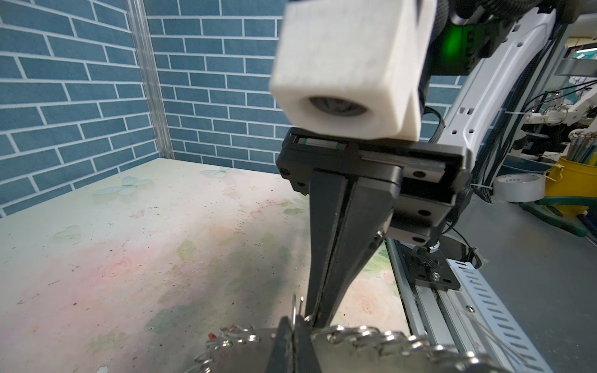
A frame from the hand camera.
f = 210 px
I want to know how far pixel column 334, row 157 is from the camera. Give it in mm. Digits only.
106
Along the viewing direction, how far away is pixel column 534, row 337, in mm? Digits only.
252
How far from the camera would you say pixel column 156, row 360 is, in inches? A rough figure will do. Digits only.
8
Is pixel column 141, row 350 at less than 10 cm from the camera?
No
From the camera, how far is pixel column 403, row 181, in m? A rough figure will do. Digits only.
0.10
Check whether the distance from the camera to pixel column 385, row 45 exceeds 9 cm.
No
